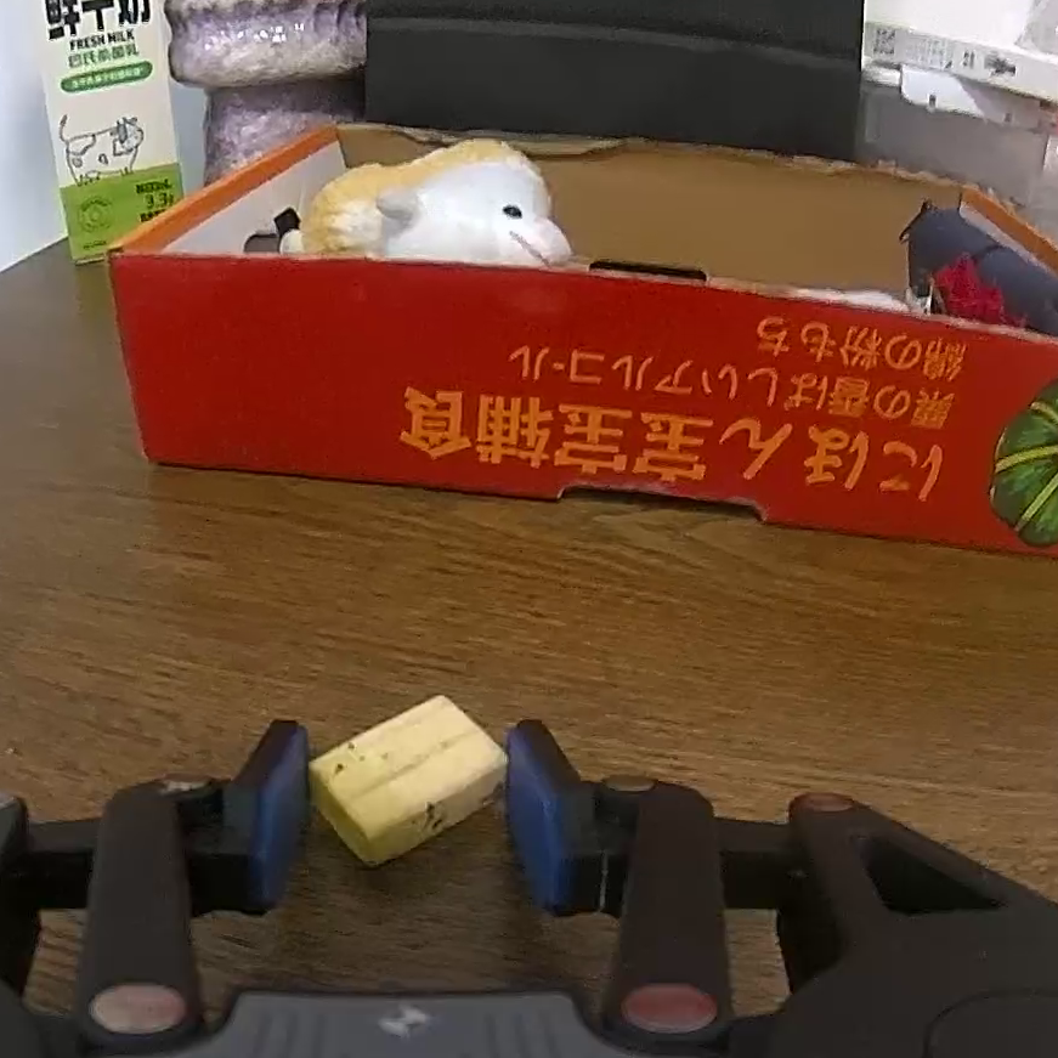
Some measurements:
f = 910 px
Edge to edge, the yellow block at (409, 797) spans 2.2 cm.
The true length of the yellow block at (409, 797), not its pixel size, is 3.3 cm.
The depth of the red box at (650, 431) is 23.8 cm.
In camera coordinates, the yellow block at (409, 797) has a depth of 14.8 cm.
